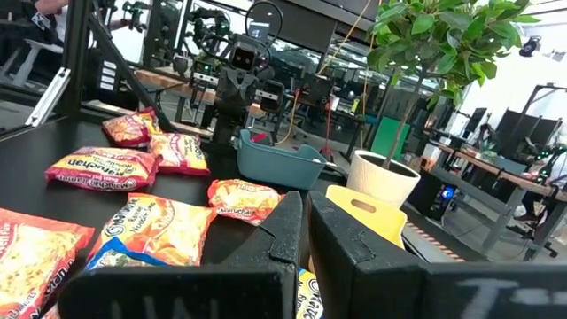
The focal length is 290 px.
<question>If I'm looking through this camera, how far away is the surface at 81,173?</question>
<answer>0.41 m.</answer>
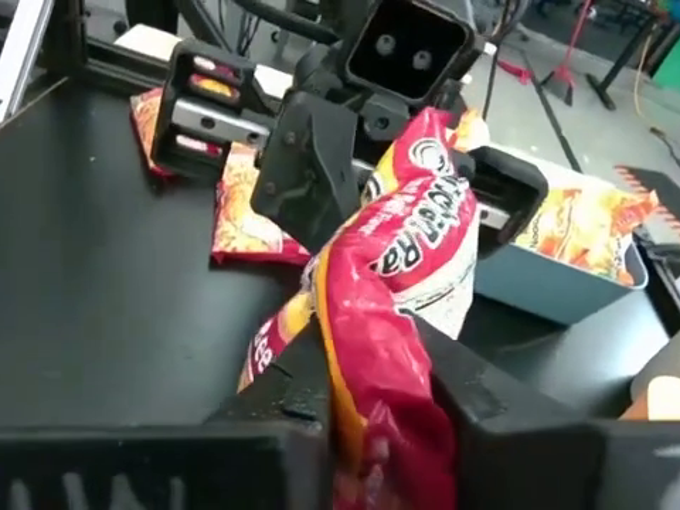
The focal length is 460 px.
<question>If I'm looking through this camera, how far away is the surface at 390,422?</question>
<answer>0.07 m.</answer>
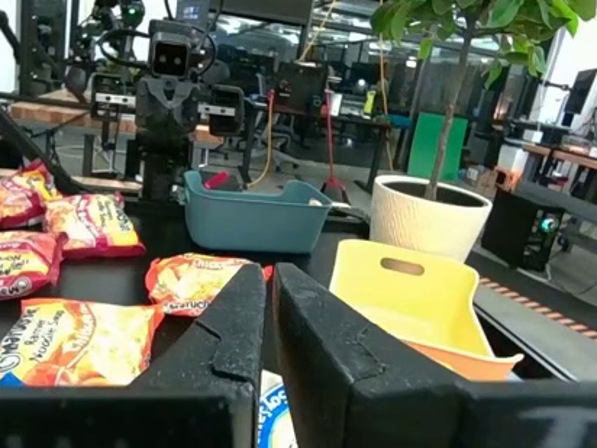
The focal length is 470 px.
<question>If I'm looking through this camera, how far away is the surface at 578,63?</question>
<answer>4.69 m.</answer>
